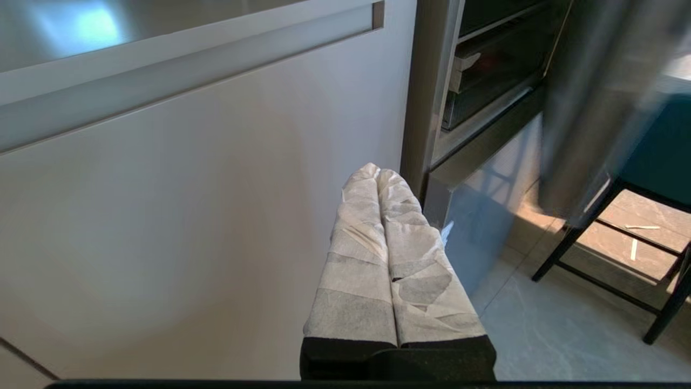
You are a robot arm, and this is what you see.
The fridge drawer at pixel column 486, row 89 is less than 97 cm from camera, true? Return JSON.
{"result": true}

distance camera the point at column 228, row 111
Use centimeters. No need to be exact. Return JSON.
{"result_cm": 35}

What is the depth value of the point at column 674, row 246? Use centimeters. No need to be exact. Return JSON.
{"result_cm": 156}

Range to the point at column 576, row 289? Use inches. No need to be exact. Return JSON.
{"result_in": 55}

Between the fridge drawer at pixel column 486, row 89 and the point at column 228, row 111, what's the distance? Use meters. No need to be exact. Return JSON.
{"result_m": 0.59}

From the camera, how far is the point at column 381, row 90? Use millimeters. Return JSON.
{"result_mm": 498}

